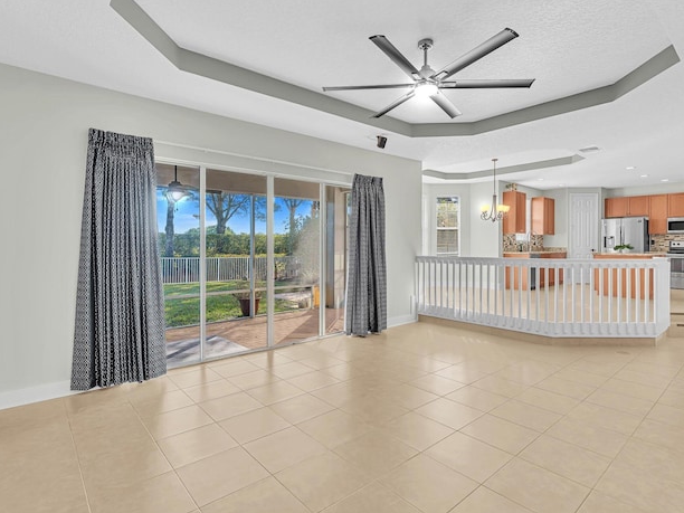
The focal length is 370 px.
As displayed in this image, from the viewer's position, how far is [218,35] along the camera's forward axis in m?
2.89

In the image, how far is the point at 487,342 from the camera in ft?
16.0

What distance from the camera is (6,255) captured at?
3.00m

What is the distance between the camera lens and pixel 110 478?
82.4 inches

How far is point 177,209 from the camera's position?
12.9 feet

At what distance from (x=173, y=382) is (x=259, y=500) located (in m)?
2.02

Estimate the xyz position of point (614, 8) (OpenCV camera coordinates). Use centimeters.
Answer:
(185, -168, 249)

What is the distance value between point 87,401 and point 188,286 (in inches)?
53.0

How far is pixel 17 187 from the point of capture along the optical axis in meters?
3.03

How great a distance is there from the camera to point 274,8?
8.36 feet

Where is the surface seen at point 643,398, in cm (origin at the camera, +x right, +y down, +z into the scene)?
(249, 117, 305)

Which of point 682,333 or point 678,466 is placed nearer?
point 678,466

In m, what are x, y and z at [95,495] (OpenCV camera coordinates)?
(-1.28, 1.24, 1.96)

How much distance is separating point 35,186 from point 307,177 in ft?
9.16

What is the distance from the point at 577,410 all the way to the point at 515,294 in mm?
5960

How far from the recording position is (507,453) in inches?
89.3

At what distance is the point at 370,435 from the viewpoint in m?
2.51

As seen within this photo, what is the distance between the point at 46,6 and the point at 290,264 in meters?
3.23

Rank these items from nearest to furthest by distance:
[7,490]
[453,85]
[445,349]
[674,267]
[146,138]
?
1. [7,490]
2. [453,85]
3. [146,138]
4. [445,349]
5. [674,267]

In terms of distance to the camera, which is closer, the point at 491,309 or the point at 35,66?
the point at 35,66

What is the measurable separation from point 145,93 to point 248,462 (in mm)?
3315

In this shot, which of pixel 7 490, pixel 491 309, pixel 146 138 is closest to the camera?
pixel 7 490

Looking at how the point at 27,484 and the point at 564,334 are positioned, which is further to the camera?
the point at 564,334
